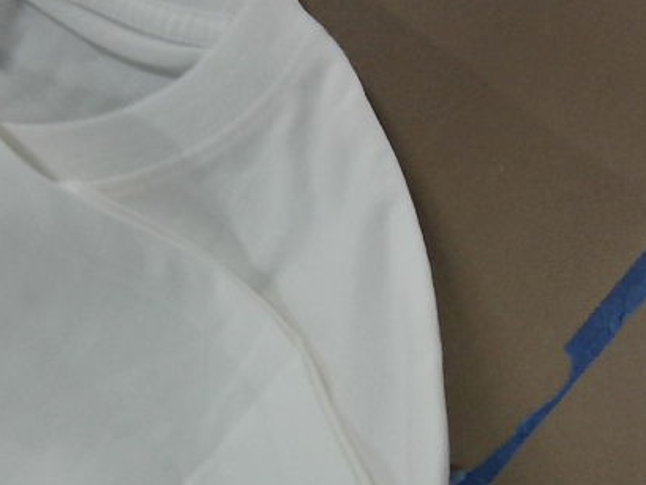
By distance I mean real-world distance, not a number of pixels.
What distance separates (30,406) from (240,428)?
0.070m

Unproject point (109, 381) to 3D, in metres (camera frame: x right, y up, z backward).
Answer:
(-0.066, -0.043, -0.231)

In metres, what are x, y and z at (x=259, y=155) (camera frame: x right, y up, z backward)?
(-0.019, 0.026, -0.216)

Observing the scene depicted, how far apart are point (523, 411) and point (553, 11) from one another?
4.88 inches

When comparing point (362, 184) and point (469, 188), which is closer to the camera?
point (362, 184)

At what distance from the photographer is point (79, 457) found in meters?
0.232

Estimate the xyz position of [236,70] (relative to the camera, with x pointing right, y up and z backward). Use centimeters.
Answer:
(-2.5, 5.1, -21.6)

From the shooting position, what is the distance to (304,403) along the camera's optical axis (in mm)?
205

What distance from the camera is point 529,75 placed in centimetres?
22.1

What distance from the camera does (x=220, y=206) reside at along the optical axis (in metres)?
0.220

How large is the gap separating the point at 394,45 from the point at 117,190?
9.5cm

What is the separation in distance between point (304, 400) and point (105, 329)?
0.070 metres

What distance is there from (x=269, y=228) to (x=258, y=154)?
2.2cm

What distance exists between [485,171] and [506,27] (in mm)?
44

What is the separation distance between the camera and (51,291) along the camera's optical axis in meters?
0.231

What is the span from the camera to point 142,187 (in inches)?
8.76

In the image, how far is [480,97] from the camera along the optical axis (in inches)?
8.78

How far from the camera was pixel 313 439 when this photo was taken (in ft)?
0.659

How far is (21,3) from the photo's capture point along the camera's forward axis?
226mm

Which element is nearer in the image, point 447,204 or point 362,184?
point 362,184
